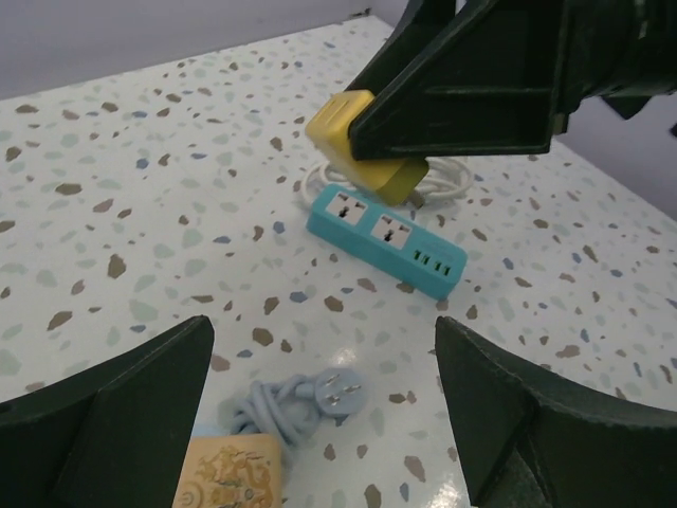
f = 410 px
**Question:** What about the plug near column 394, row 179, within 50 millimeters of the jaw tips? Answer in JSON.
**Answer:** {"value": false}

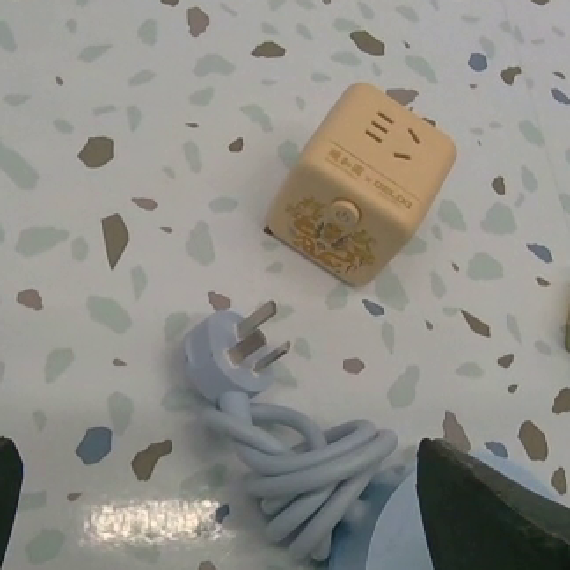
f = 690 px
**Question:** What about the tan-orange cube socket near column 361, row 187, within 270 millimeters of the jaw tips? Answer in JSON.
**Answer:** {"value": true}

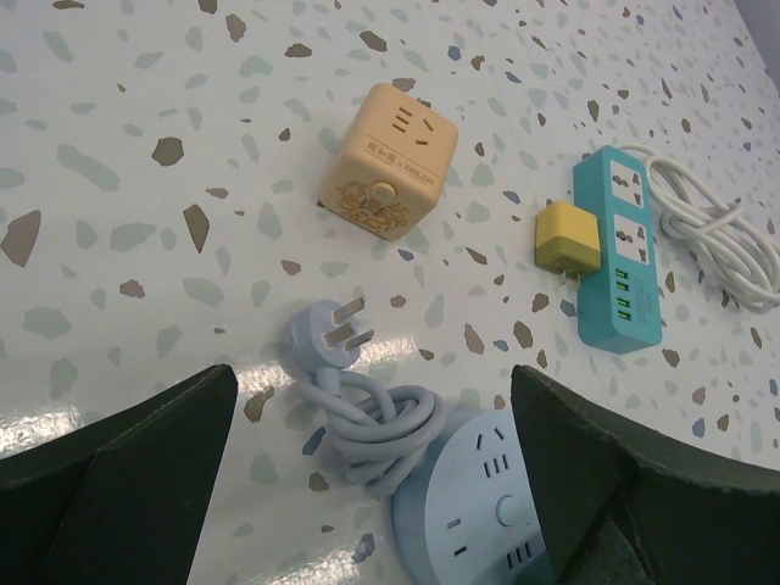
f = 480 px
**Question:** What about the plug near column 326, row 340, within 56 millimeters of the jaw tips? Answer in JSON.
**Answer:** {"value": false}

